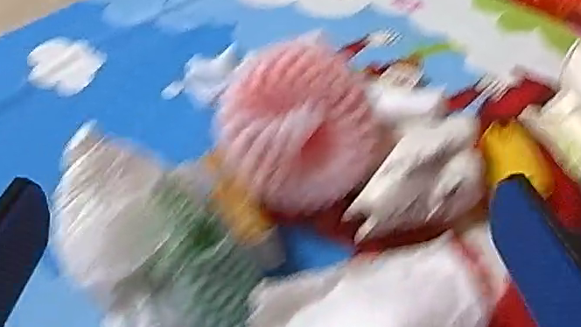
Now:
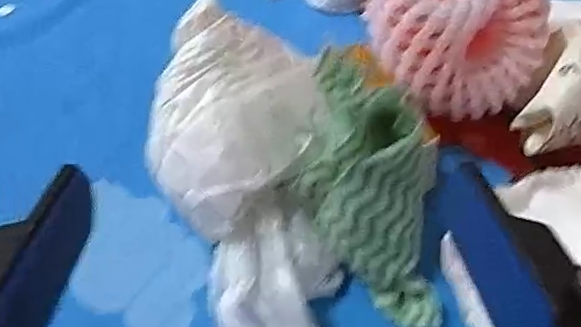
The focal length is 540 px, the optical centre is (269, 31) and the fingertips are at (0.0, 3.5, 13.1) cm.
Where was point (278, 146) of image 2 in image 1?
[140, 245]
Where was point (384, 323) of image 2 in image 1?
out of view
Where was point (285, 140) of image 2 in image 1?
[145, 241]
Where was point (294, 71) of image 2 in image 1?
[148, 188]
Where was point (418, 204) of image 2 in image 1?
[251, 285]
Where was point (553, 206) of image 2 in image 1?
[345, 295]
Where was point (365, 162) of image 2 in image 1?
[195, 261]
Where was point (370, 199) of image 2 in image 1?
[204, 285]
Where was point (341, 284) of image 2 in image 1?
out of view
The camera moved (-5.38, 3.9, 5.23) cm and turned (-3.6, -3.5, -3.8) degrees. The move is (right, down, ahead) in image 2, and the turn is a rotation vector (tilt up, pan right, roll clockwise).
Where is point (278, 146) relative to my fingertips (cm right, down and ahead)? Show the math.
In image 1: (140, 245)
Lens distortion: too large to triangulate
Depth by eye ≈ 18.4 cm
Right of the camera = (x - centre x) * depth / focal length = (278 - 269) * 18.4 / 540 = 0.3 cm
Down from the camera = (y - centre y) * depth / focal length = (146 - 31) * 18.4 / 540 = 3.9 cm
From the fingertips = (right, down, depth) - fingertips = (0.3, 3.9, 18.4) - (0.0, 3.5, 13.1) = (0.3, 0.4, 5.3) cm
Between the fingers? no
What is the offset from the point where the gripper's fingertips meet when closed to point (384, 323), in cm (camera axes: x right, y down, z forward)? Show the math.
In image 1: out of view, so can't triangulate
Depth by eye ≈ 16.7 cm
Right of the camera ≈ 4.0 cm
Down from the camera ≈ 10.3 cm
From the fingertips = (right, down, depth) - fingertips = (4.0, 10.3, 16.7) - (0.0, 3.5, 13.1) = (4.0, 6.8, 3.6) cm
Between the fingers? no
